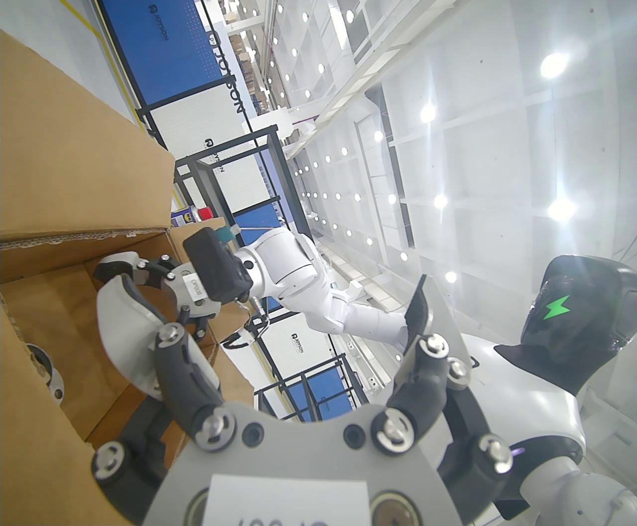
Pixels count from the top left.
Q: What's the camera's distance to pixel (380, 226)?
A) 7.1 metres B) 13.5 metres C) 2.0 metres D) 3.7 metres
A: A
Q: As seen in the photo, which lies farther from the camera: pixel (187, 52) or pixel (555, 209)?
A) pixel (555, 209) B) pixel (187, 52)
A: A
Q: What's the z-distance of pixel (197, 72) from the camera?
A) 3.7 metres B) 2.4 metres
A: B
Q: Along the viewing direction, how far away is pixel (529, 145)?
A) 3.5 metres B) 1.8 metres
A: A
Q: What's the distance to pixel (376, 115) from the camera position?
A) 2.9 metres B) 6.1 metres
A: B
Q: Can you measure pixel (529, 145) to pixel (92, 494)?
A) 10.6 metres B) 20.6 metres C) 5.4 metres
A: C
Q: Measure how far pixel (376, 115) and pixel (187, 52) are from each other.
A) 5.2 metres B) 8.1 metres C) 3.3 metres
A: A
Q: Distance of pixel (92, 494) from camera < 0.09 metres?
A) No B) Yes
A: A
